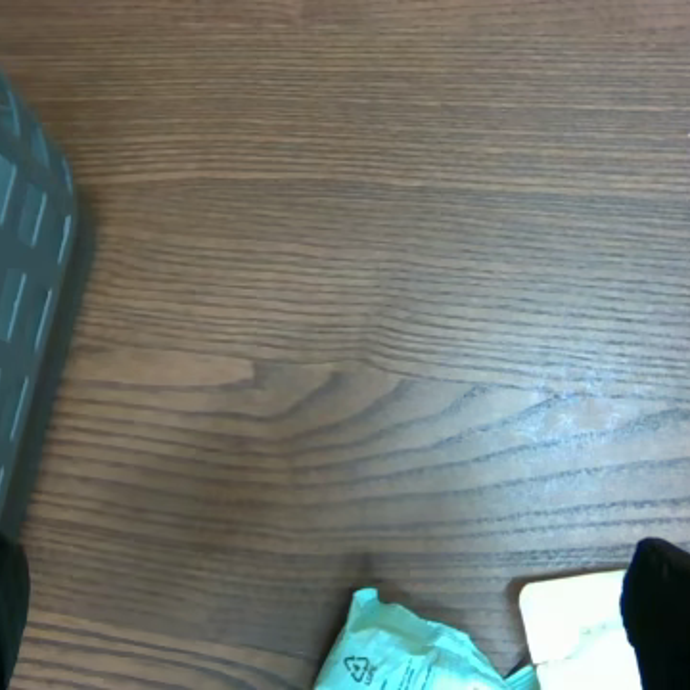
gripper-frame offset to the teal packet at <397, 652> in cm? Round it. Use a full sentence.

In gripper coordinates, the offset from the fingertips to the teal packet at <397, 652> is 3 cm right, 13 cm down and 9 cm forward.

